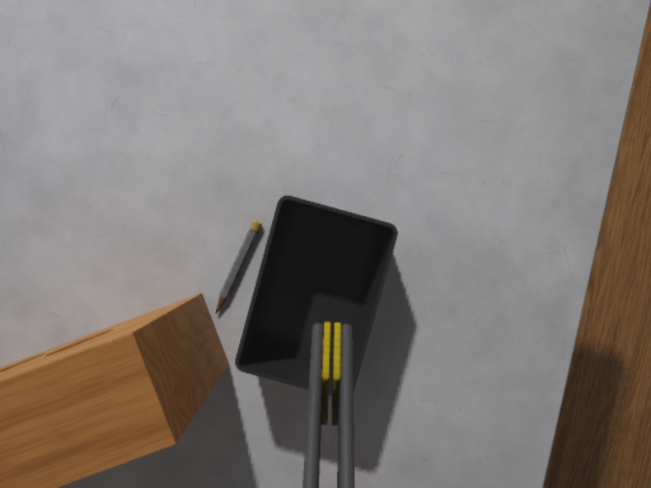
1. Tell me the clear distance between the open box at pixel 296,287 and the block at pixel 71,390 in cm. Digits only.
2.3
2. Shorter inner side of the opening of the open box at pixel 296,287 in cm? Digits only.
8.7
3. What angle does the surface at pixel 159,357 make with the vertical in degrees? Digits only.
0
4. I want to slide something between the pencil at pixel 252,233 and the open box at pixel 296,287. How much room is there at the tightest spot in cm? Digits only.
1.4
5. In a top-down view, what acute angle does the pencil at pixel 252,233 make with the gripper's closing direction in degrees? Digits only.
67
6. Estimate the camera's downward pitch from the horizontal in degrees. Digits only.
88
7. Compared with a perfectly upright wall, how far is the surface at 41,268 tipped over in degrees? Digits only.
90
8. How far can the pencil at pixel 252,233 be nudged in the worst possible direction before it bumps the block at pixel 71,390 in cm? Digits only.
0.6
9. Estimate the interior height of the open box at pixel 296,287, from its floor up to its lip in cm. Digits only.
6.8
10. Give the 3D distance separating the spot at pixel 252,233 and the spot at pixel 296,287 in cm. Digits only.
6.2
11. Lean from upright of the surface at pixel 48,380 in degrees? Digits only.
90
